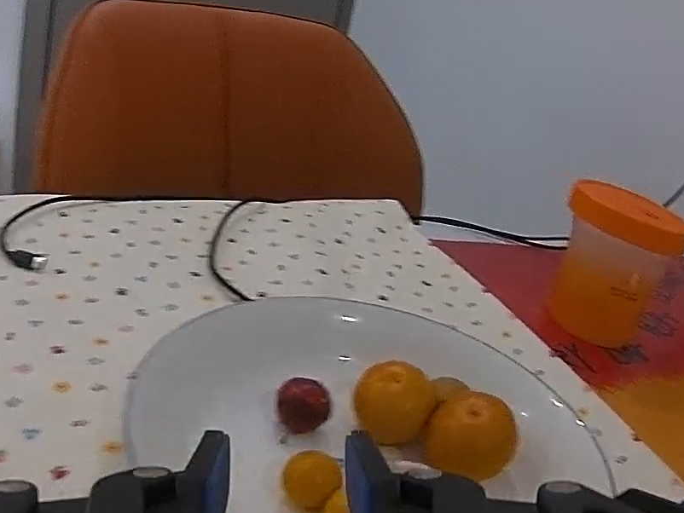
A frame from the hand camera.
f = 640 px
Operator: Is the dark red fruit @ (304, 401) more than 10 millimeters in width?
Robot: yes
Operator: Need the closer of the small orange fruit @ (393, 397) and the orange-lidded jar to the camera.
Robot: the small orange fruit
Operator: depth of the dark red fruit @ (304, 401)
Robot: roughly 282 millimeters
